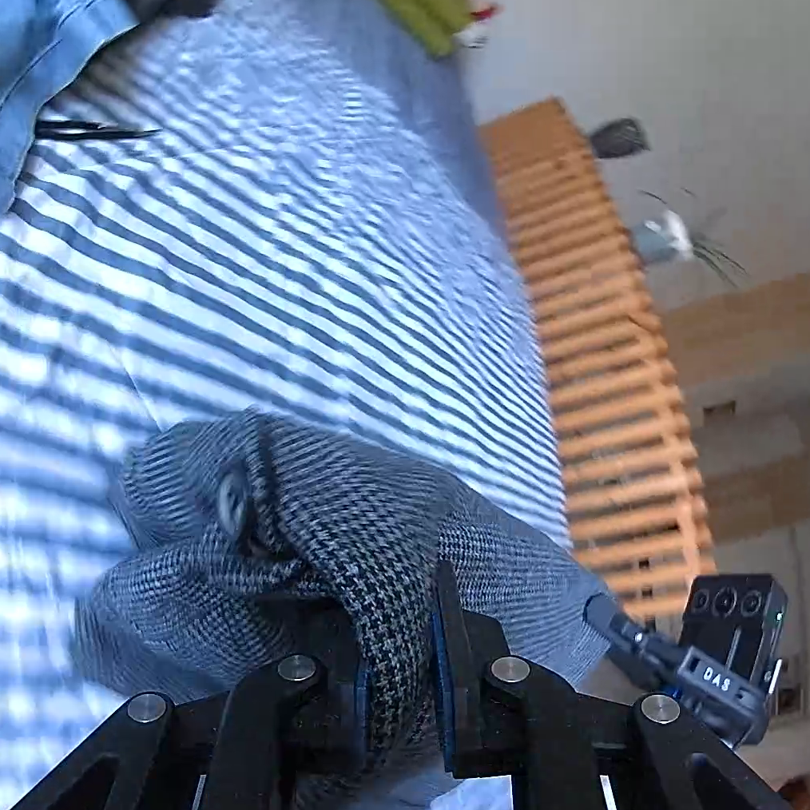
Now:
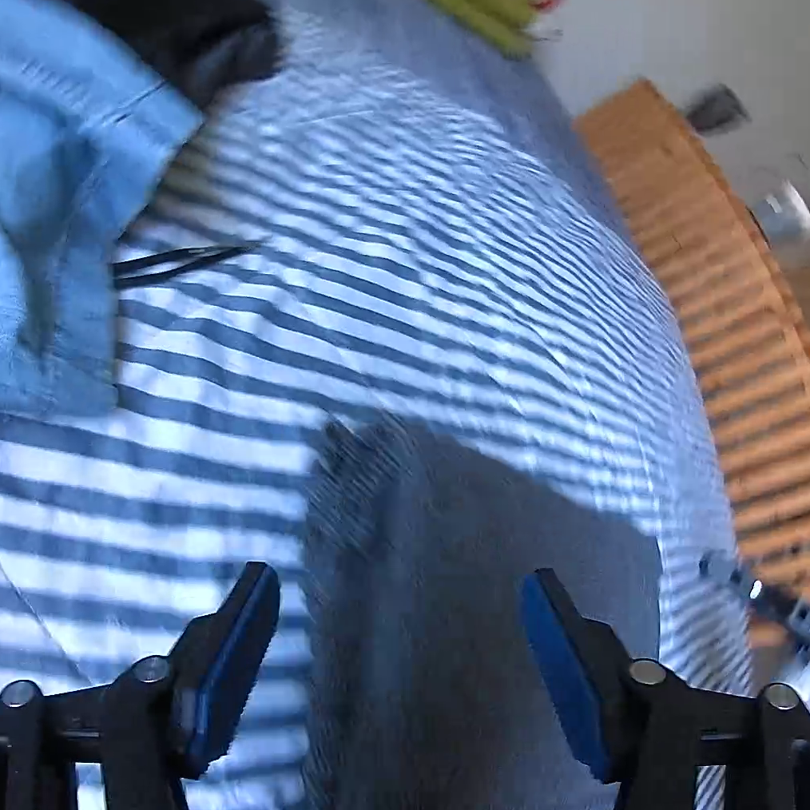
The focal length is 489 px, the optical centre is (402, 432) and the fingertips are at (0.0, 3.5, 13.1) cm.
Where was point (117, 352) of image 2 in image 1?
[22, 176]
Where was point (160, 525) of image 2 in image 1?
[16, 305]
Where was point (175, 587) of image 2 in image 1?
[14, 356]
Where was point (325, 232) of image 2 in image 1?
[205, 140]
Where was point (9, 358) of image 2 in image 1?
out of view
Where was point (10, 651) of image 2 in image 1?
out of view
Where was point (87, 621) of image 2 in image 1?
out of view
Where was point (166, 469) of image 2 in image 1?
[33, 265]
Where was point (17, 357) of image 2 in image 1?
out of view
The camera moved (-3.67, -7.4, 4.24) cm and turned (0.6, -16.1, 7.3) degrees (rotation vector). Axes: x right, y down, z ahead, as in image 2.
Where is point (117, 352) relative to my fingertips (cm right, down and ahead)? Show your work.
In image 1: (22, 176)
Lens distortion: too large to triangulate
Depth ≈ 18.1 cm
Right of the camera ≈ -12.1 cm
Down from the camera ≈ -3.4 cm
Offset = (right, down, depth) - fingertips = (-12.1, -3.4, 18.1) - (0.0, 3.5, 13.1) = (-12.1, -6.9, 5.0) cm
If I closed now, would that point be between the fingertips? no
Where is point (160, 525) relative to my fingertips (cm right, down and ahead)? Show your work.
In image 1: (16, 305)
Lens distortion: too large to triangulate
Depth ≈ 17.0 cm
Right of the camera ≈ -9.3 cm
Down from the camera ≈ 3.6 cm
Offset = (right, down, depth) - fingertips = (-9.3, 3.6, 17.0) - (0.0, 3.5, 13.1) = (-9.3, 0.1, 3.9) cm
If I closed now, would that point be between the fingertips? no
